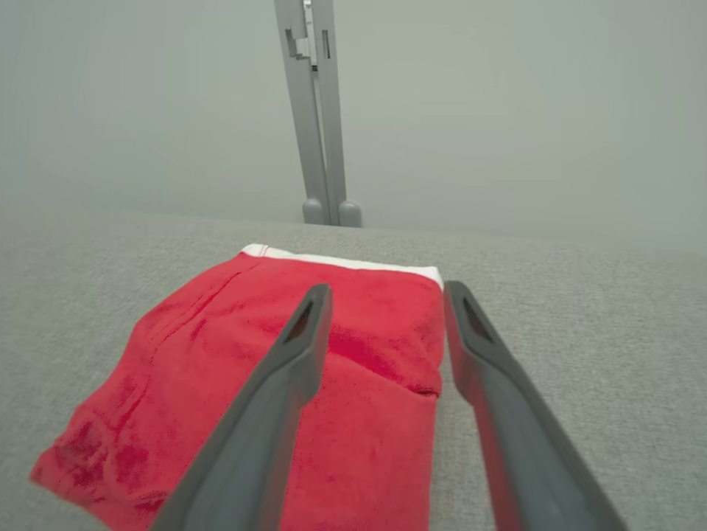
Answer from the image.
camera to the grey metal post located at (309, 111) longer than camera to the red garment located at (210, 397)? (Y/N) Answer: Y
how far away is the spot at (448, 454) from the camera in this shot
Report lengths in centimeters. Answer: approximately 18.0 cm
How much is the distance from the red garment located at (210, 397) to the grey metal post located at (309, 111) in centimeters? Answer: approximately 50.5 cm
